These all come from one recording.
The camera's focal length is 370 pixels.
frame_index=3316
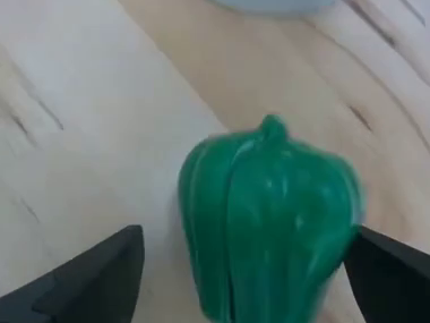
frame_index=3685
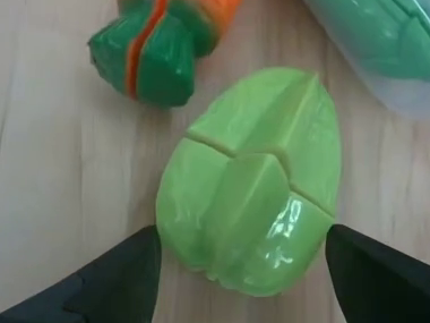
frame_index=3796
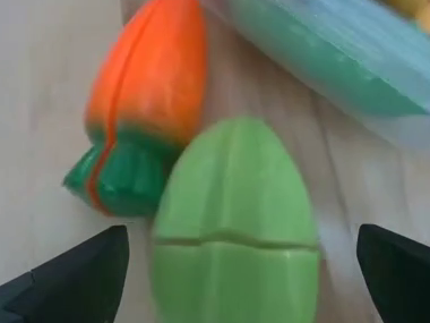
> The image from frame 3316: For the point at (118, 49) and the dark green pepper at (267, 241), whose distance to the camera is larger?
The point at (118, 49) is the more distant one.
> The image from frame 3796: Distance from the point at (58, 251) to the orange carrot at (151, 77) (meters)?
Roughly 0.076 meters in a straight line.
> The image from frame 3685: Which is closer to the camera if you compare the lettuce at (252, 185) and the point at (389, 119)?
The lettuce at (252, 185) is nearer.
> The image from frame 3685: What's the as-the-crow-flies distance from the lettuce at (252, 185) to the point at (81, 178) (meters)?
0.063 meters or so.
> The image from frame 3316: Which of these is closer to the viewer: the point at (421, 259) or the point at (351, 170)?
The point at (421, 259) is the nearer one.
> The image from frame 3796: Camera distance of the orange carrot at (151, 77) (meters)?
Somewhere near 0.120 meters.
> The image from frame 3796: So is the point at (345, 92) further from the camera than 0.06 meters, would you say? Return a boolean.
True
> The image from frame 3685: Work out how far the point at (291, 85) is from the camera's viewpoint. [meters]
Somewhere near 0.118 meters.
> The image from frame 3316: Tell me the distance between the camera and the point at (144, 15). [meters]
I'd say 0.140 meters.
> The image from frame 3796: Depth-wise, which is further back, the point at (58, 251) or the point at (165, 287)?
The point at (58, 251) is more distant.
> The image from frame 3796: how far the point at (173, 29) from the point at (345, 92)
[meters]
Estimated: 0.065 meters.
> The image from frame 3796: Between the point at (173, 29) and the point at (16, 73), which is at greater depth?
The point at (16, 73) is the more distant one.
